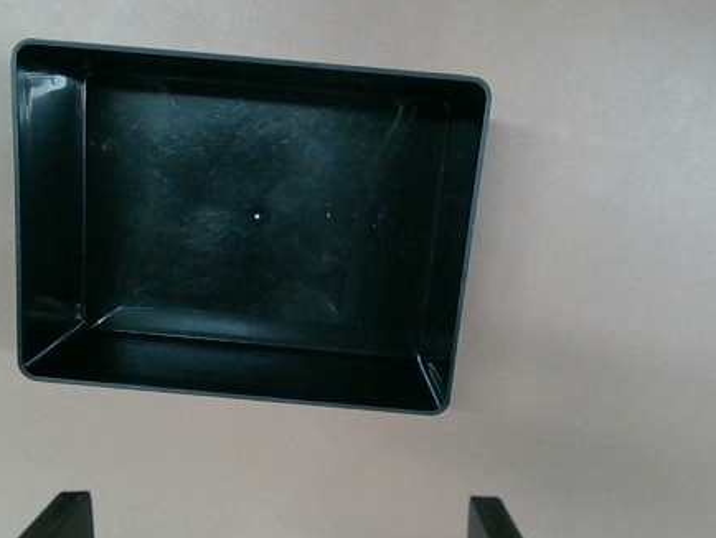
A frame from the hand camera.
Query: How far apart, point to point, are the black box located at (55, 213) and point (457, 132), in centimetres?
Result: ~31.9cm
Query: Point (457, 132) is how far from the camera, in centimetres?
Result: ~49.4cm
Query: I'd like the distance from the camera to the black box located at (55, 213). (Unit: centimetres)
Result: ~49.0cm
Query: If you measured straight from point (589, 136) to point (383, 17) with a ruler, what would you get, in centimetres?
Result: ~19.2cm
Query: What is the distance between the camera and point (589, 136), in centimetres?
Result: ~52.8cm
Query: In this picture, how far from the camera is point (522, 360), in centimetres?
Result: ~56.3cm
